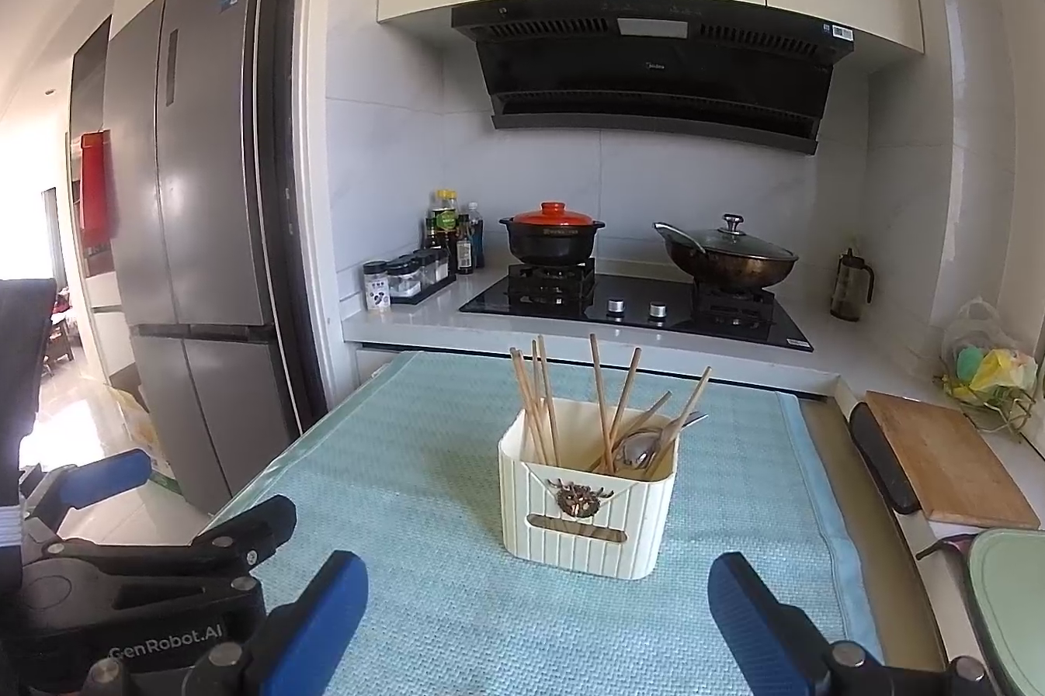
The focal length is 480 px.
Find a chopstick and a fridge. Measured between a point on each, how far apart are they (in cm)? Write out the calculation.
Chopstick: at (675, 427), depth ~ 45.2 cm
Fridge: at (183, 182), depth ~ 84.9 cm
Offset across the image ~ 119.5 cm
Depth offset = 84.9 - 45.2 = 39.7 cm
Straight-line distance = sqrt(offset across the image**2 + depth offset**2) = sqrt(119.5**2 + 39.7**2) = 125.9 cm
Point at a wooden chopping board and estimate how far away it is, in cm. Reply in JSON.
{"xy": [946, 434], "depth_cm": 52.4}
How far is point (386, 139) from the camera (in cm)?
98.8
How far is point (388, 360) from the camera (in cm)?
100.4
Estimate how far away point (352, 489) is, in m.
0.57
